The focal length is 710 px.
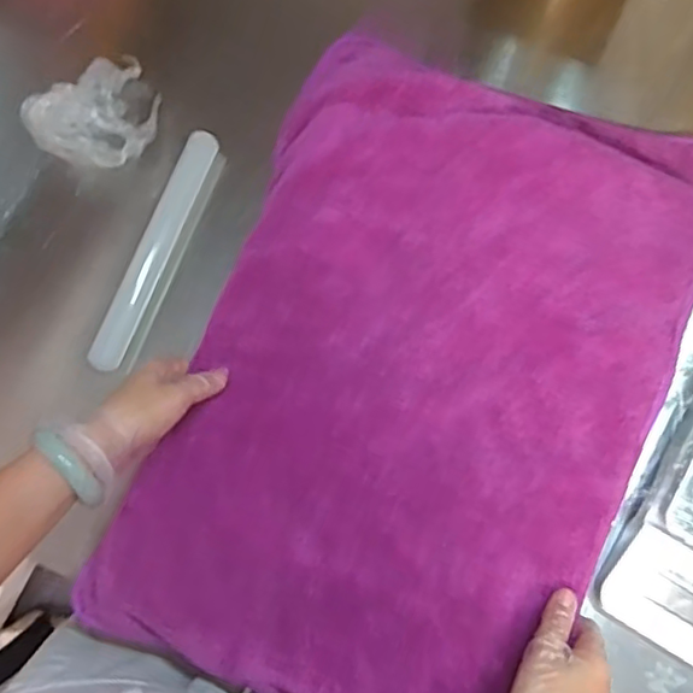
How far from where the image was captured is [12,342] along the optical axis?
0.67 metres

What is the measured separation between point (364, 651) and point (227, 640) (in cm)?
10.3

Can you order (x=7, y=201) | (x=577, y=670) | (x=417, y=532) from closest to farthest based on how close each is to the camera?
(x=577, y=670) → (x=417, y=532) → (x=7, y=201)

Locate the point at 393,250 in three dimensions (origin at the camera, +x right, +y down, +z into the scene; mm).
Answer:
(39, -79, 589)

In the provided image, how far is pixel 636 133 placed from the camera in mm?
654

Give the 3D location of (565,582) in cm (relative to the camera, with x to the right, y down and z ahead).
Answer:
(16.4, 17.7, 52.6)

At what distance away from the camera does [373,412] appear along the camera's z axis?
0.56 metres

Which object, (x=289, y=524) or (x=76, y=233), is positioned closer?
(x=289, y=524)

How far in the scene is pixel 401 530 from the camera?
0.54m

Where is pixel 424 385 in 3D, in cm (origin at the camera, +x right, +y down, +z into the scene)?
(6.2, 3.1, 56.4)

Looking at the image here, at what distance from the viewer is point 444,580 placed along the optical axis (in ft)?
1.74

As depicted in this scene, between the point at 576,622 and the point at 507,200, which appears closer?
the point at 576,622

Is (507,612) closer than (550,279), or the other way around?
(507,612)

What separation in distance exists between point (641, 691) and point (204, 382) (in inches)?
16.28

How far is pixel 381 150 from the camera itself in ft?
1.99

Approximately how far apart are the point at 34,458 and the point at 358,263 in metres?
0.28

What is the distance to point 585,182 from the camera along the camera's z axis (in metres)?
0.59

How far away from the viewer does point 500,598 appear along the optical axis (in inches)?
20.78

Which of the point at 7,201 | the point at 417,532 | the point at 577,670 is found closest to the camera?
the point at 577,670

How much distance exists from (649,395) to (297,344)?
0.28m

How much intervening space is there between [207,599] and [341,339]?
0.22 meters

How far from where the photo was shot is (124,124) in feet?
2.11

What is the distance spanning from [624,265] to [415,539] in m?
0.28
